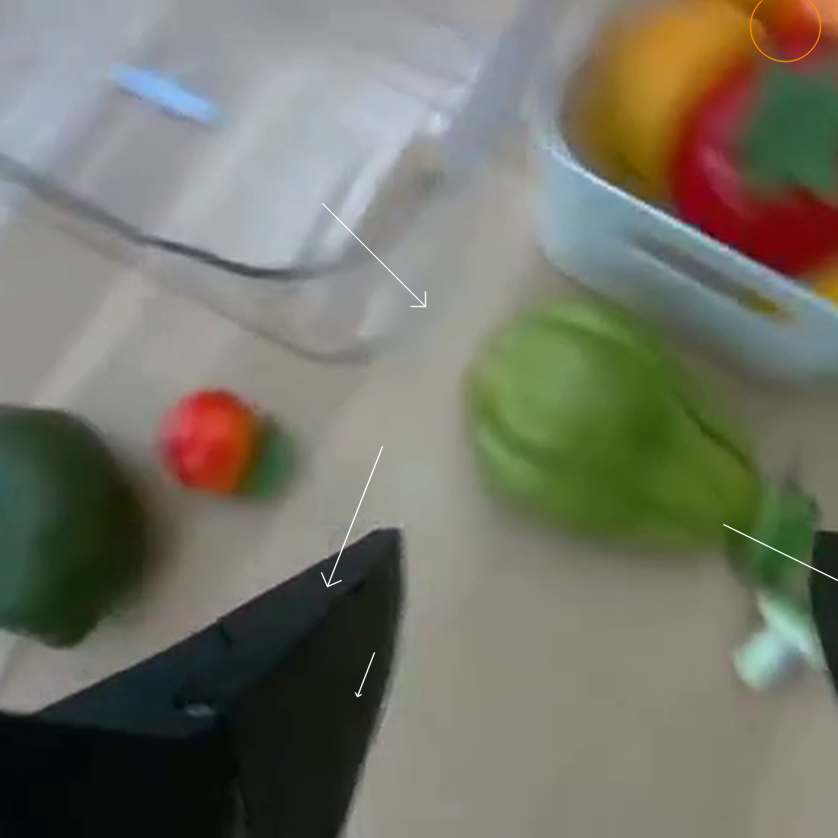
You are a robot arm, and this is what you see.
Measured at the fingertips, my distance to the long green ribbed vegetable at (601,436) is 11 cm.
